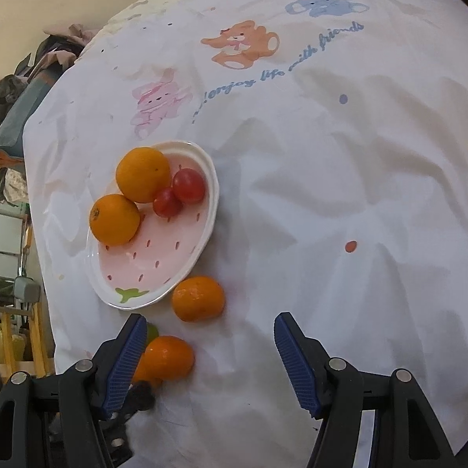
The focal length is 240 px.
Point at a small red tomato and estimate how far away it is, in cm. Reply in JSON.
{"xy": [188, 182], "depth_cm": 22.3}
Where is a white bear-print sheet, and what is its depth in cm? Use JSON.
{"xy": [367, 129], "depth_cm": 14.8}
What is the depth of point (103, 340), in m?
0.260
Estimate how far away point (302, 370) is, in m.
0.079
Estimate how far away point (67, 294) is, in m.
0.301
